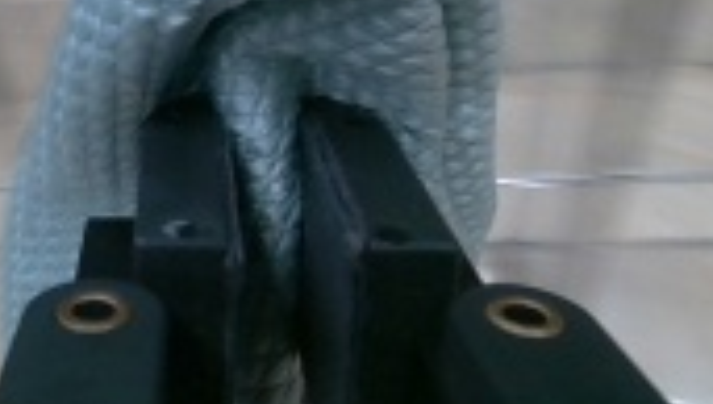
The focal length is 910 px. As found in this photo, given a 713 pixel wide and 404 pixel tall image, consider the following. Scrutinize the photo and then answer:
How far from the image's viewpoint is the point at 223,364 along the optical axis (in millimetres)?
75

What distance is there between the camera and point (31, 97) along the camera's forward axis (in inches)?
10.15

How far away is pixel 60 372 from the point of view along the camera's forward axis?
6.0 cm

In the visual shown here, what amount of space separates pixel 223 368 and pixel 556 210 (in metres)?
0.166

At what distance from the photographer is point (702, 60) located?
25.9cm

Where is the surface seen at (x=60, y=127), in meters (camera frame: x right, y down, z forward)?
(-0.032, -0.008, 0.095)

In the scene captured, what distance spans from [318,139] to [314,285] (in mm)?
14

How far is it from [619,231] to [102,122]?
0.159 meters

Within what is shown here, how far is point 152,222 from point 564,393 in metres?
0.033

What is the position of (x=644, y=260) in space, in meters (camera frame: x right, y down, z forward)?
(0.062, 0.012, 0.222)

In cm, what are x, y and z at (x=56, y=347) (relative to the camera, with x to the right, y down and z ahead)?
(-2.1, 1.0, 6.2)

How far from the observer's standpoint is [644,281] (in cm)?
21.9

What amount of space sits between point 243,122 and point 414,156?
0.020 metres

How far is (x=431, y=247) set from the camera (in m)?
0.074

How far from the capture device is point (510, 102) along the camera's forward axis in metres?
0.252

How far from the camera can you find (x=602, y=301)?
0.708 ft

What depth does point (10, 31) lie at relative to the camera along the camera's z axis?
0.276 m

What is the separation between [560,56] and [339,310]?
19.7 centimetres
